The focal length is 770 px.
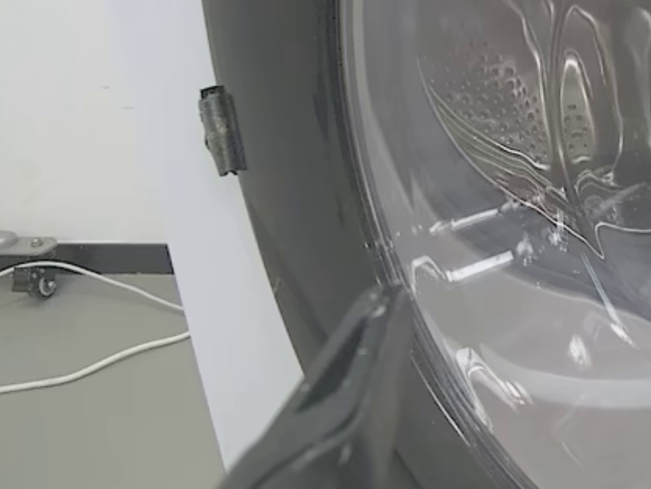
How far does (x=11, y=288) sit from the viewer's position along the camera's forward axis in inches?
52.03

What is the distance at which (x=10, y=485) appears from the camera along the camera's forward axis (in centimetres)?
92.6

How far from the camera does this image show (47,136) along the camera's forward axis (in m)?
1.221

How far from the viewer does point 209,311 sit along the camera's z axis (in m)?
0.549

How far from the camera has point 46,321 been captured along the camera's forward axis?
1225 millimetres

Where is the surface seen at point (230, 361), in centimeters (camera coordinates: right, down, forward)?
(-6.1, 8.0, 56.5)

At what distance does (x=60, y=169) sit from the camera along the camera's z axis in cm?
124.4

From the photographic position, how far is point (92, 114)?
1.184 meters

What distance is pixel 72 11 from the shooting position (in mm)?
1113

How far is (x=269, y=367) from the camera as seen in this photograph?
559 millimetres

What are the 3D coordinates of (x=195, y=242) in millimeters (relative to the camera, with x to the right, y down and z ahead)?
(-76, -1, 524)
